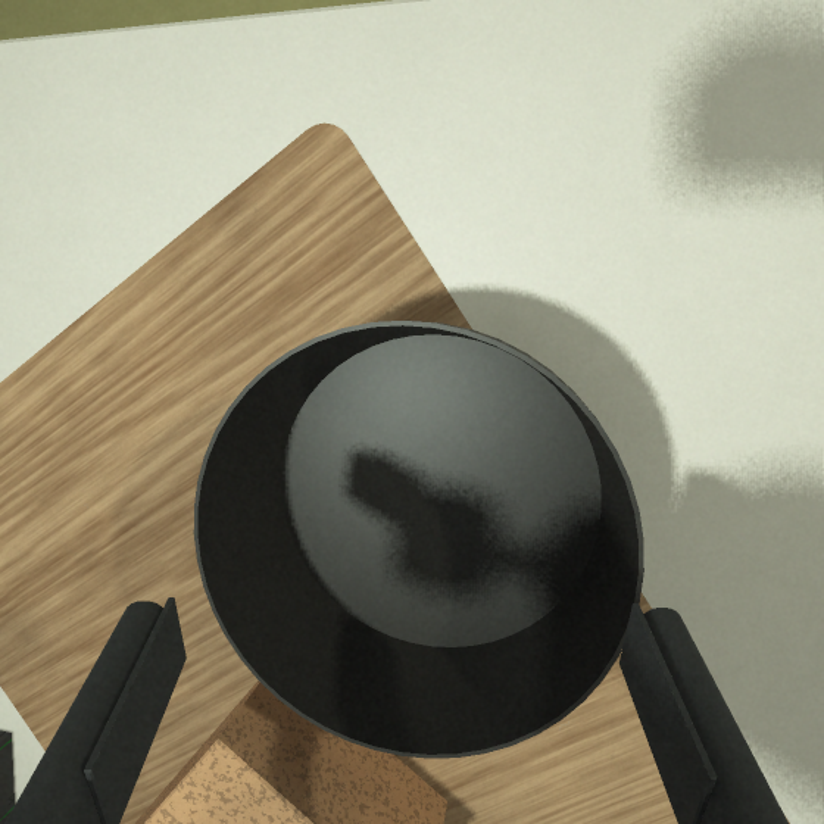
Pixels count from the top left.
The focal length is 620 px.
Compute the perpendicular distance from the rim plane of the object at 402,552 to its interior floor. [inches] 1.9
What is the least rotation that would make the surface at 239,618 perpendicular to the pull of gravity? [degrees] 88
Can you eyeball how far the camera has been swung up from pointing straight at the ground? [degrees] 15
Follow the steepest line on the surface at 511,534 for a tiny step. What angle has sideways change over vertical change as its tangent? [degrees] 90
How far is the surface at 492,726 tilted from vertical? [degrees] 3
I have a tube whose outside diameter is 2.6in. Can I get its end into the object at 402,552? Yes
